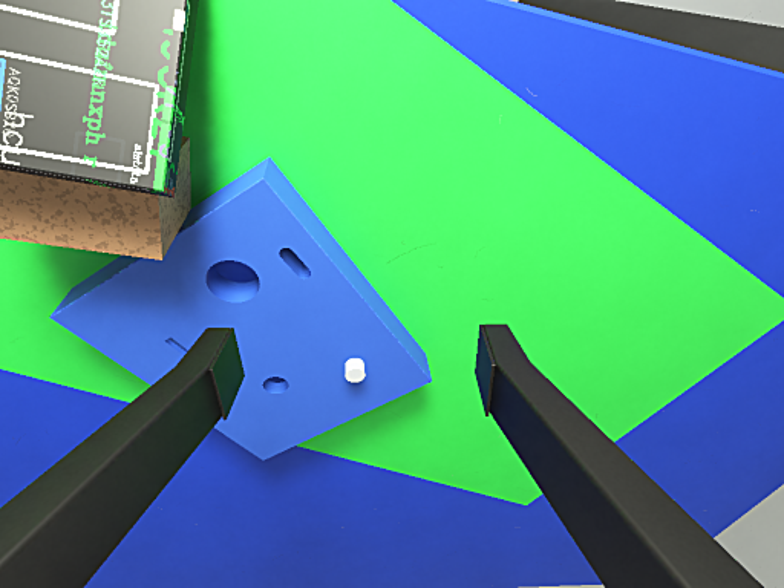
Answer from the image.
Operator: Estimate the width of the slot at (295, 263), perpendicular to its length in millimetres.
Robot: approximately 7 millimetres
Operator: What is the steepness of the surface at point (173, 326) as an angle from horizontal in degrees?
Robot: approximately 0 deg
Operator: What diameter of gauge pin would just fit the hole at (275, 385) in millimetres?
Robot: approximately 15 millimetres
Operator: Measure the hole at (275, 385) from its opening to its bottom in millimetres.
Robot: approximately 9 millimetres
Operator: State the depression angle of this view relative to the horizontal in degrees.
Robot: approximately 52 deg
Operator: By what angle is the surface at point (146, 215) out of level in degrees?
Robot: approximately 0 deg
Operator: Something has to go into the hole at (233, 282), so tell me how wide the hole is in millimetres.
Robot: approximately 25 millimetres
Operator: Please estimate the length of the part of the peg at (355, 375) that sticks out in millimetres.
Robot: approximately 8 millimetres
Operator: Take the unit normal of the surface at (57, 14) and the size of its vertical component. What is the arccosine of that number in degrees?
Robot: approximately 34 deg
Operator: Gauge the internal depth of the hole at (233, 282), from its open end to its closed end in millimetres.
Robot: approximately 17 millimetres
